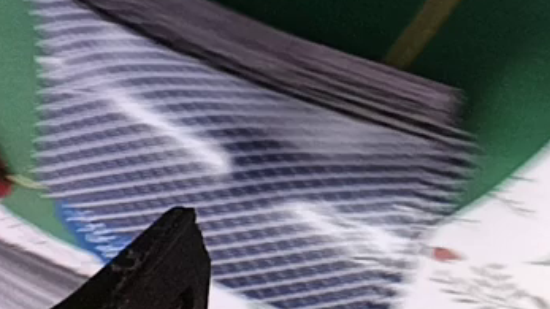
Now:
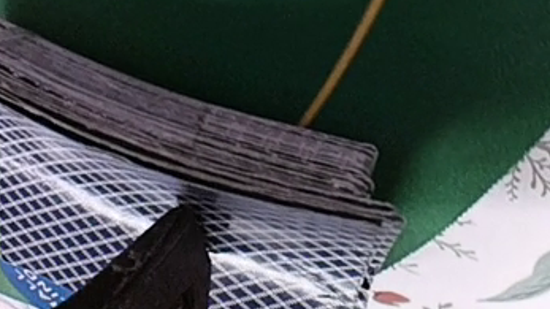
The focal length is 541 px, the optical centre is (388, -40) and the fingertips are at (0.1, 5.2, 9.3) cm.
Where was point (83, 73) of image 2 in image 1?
[184, 6]
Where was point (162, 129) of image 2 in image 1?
[254, 56]
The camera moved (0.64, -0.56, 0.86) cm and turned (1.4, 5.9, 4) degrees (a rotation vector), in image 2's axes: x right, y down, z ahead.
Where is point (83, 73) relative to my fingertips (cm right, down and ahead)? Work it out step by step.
Match in image 1: (184, 6)
Lens distortion: too large to triangulate
Depth ≈ 8.4 cm
Right of the camera ≈ -5.4 cm
Down from the camera ≈ 2.0 cm
From the fingertips = (right, down, depth) - fingertips = (-5.4, 2.0, 8.4) - (0.1, 5.2, 9.3) = (-5.5, -3.2, -0.9) cm
Would closing now pinch that exact spot? no
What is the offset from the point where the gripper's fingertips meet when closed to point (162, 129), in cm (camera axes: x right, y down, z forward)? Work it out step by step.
Match in image 1: (254, 56)
Lens distortion: too large to triangulate
Depth ≈ 8.0 cm
Right of the camera ≈ -3.7 cm
Down from the camera ≈ 2.7 cm
From the fingertips = (right, down, depth) - fingertips = (-3.7, 2.7, 8.0) - (0.1, 5.2, 9.3) = (-3.8, -2.5, -1.3) cm
Would closing now pinch that exact spot? no
